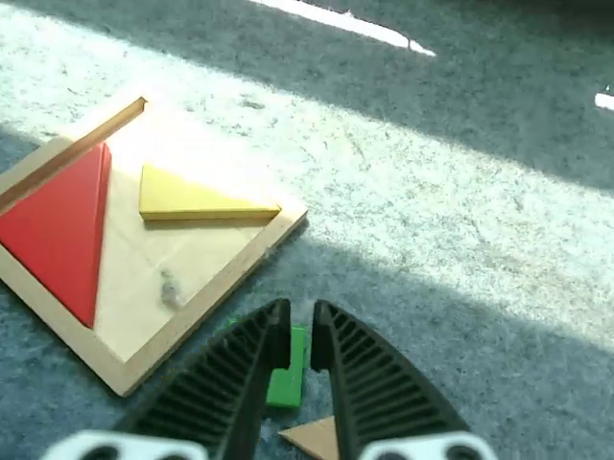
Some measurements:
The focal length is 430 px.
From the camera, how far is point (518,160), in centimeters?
26.1
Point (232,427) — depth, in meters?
0.081
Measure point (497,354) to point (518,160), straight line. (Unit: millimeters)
119
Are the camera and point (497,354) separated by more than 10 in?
No.
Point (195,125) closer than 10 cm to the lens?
No.
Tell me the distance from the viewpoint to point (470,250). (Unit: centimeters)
23.3
